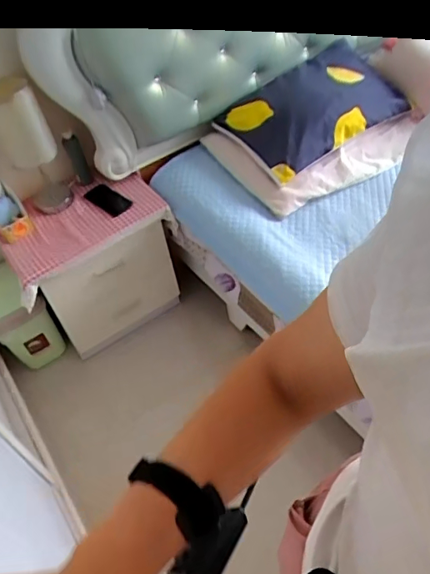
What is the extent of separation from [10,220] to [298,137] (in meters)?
0.874

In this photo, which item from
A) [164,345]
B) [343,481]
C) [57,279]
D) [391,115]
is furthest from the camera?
[164,345]

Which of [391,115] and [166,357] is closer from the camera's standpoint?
[391,115]

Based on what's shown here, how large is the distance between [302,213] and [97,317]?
0.733 m

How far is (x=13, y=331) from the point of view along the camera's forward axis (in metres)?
1.527

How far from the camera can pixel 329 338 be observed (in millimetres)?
377

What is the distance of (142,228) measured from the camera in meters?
1.464

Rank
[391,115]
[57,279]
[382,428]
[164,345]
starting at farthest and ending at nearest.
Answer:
[164,345] → [391,115] → [57,279] → [382,428]

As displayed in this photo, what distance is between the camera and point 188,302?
1.796 metres

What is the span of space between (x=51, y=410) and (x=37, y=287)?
476 mm

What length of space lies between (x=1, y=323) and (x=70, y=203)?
414 mm

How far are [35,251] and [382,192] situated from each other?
101.4 centimetres

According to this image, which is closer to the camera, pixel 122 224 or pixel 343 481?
pixel 343 481

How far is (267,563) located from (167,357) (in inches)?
29.71

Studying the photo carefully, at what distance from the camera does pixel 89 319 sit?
1.618 meters

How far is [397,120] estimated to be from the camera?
5.196 feet

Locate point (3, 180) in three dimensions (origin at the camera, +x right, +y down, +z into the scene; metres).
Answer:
(-0.590, -0.297, 1.385)

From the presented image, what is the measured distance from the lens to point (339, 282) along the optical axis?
31.5cm

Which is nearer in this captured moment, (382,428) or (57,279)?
(382,428)

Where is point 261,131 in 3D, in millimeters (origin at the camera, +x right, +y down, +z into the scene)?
(137, -459, 1464)

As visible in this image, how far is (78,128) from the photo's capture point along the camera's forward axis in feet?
4.348

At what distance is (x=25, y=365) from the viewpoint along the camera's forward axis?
5.351ft

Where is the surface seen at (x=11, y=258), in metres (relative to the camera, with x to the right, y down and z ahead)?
(-0.545, -0.077, 1.329)
